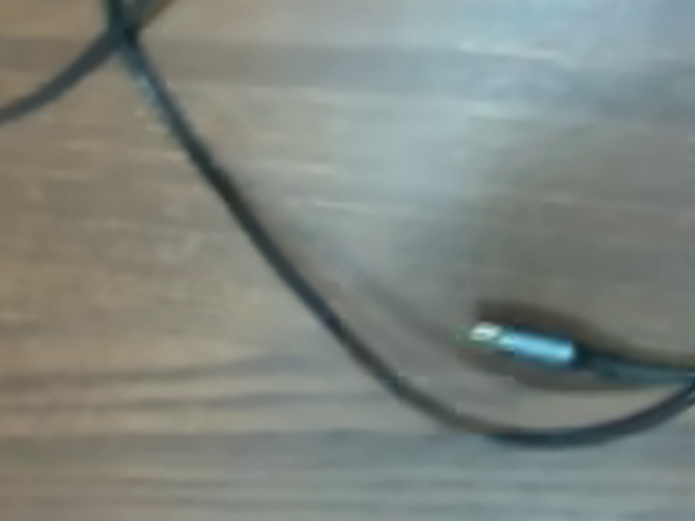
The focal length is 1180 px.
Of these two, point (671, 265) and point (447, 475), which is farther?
point (447, 475)

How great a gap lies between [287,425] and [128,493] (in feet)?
0.201

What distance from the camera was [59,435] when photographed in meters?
0.380

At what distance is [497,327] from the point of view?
343mm

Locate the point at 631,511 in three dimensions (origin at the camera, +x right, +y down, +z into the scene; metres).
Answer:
(0.082, 0.073, 0.346)

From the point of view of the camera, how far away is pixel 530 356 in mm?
341

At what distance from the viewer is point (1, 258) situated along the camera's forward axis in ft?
1.227

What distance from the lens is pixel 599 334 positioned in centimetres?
34.0

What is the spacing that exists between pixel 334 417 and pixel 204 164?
0.086 meters

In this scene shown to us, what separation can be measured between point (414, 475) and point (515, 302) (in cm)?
6.1

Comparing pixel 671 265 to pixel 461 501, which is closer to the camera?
pixel 671 265

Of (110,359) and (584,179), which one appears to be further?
(110,359)

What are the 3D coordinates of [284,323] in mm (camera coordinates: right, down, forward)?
(-20, 20, 358)

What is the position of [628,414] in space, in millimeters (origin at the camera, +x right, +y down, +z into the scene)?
(79, 44, 341)

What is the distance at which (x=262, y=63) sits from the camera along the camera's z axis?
13.68 inches

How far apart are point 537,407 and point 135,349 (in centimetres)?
12.5

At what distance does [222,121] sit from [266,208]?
0.029 m

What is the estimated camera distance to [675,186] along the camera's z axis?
33.0 cm

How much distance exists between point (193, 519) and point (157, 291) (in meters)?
0.076

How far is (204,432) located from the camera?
369 mm

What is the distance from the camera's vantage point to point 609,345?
1.114ft
